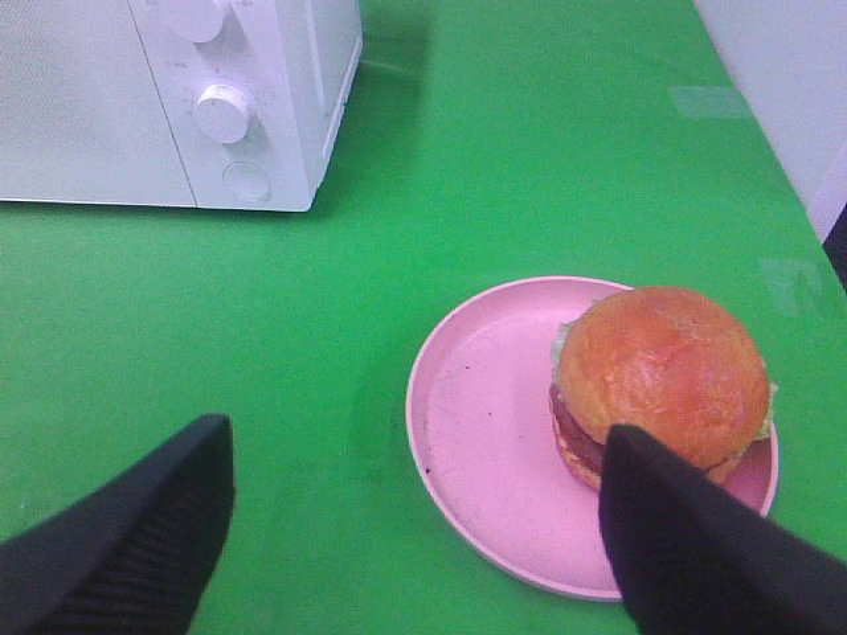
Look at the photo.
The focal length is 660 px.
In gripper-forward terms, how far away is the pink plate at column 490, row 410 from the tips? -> 0.248 m
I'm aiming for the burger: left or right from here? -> Right
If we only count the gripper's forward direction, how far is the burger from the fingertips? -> 0.153 m
